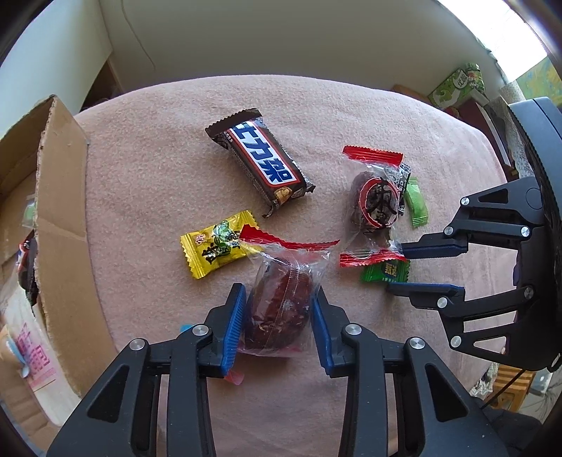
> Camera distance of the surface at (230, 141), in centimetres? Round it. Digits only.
12
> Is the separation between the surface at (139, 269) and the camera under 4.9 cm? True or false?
False
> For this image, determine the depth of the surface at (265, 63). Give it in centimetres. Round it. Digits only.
49
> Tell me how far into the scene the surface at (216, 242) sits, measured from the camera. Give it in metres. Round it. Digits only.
0.12
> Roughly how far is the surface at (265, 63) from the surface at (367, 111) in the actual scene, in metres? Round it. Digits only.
0.50
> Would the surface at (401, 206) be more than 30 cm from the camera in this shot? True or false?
False
